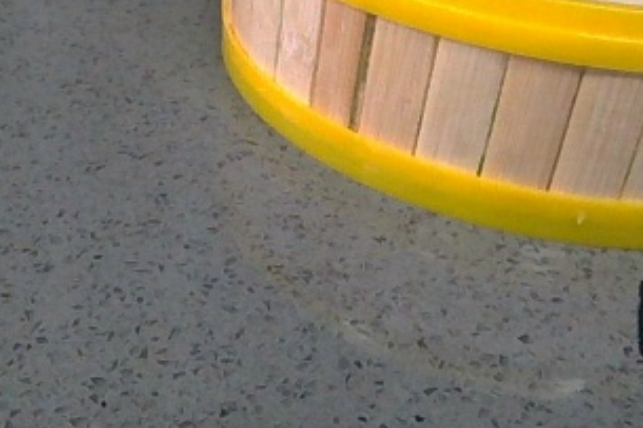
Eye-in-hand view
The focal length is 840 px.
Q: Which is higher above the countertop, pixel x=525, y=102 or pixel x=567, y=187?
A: pixel x=525, y=102
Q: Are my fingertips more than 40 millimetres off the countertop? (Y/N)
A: Y
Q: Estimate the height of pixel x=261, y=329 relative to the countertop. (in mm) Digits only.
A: 0
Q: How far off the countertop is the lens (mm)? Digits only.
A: 139
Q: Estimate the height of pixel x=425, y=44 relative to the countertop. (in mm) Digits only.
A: 48
